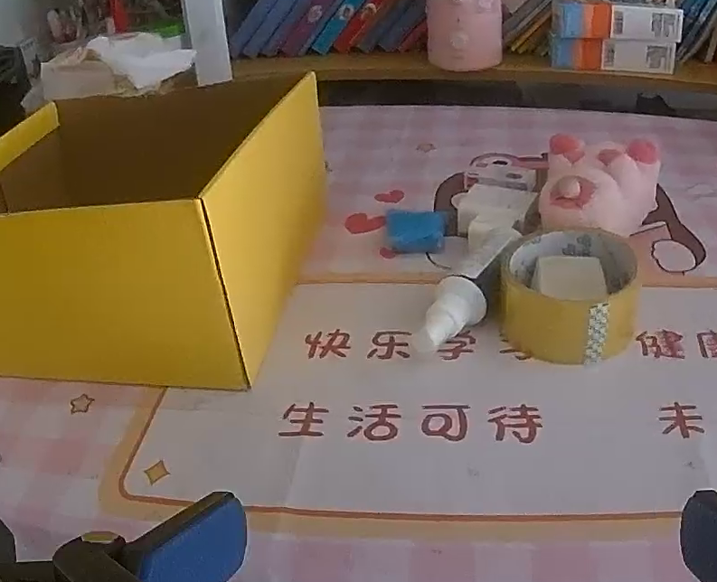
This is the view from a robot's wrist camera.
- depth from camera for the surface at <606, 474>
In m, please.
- Looks like 0.297 m.
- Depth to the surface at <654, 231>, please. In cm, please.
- Estimated at 48.0 cm.
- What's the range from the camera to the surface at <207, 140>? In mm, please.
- Roughly 524 mm from the viewpoint.
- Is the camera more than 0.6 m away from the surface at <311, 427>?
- No
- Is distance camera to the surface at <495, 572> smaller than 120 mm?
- No
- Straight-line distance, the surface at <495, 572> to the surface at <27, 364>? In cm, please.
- Best guess: 31.3 cm.
